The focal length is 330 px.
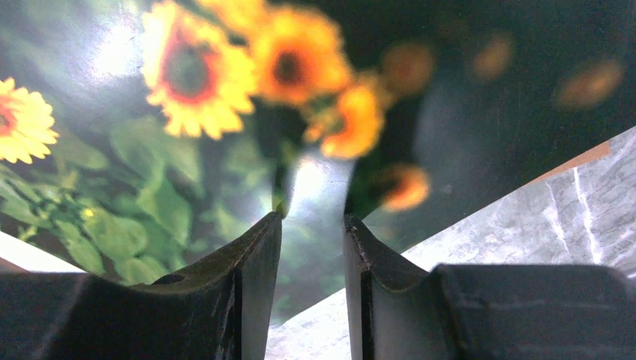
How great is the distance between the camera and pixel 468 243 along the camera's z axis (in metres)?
0.160

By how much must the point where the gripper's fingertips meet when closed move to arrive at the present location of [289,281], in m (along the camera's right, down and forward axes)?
(-0.013, 0.039, 0.034)

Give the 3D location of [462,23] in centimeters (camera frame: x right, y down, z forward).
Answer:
(4.2, -4.7, 9.8)

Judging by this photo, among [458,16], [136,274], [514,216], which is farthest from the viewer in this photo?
[136,274]

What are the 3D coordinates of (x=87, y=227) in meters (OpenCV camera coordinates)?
(-0.121, 0.025, 0.165)

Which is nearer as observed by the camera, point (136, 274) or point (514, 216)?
point (514, 216)

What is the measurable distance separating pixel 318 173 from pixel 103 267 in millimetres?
144

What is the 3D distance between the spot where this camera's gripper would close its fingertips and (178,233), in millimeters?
70

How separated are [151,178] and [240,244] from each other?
6.8 cm

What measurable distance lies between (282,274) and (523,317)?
0.160 meters

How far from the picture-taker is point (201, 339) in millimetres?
57

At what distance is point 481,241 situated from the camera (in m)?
0.158

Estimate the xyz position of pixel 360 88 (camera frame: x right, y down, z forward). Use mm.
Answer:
(13, -31, 112)

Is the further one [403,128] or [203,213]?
[203,213]

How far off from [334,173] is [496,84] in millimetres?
67

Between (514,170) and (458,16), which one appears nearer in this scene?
(458,16)

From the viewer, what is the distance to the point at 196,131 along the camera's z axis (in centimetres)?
12.6

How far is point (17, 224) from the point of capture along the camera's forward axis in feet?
0.547

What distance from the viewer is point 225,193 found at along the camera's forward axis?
0.145 m

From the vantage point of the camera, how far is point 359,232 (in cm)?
11.2

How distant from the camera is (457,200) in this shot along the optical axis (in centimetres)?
14.0

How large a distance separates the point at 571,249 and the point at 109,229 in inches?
9.12

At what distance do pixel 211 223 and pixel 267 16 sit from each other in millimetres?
99

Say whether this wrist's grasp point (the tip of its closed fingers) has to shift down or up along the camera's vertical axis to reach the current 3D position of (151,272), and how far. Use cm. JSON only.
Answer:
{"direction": "down", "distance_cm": 3.5}

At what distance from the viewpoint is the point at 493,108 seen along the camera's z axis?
11.4 centimetres

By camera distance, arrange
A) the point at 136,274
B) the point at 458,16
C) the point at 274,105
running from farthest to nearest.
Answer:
1. the point at 136,274
2. the point at 274,105
3. the point at 458,16

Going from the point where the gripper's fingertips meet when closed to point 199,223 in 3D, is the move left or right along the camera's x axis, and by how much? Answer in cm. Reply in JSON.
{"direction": "left", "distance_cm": 5.5}
